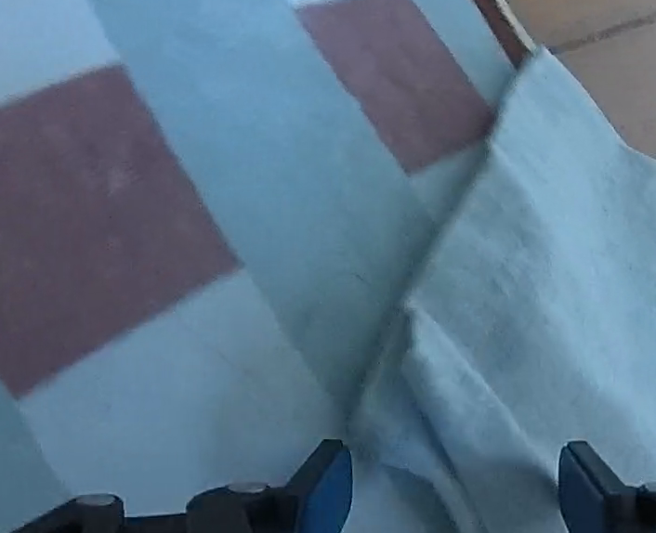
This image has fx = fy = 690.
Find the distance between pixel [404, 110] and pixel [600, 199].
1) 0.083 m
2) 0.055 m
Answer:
1)
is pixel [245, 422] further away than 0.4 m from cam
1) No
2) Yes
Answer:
1)
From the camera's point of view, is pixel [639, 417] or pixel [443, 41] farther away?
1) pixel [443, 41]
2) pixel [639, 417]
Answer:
1)
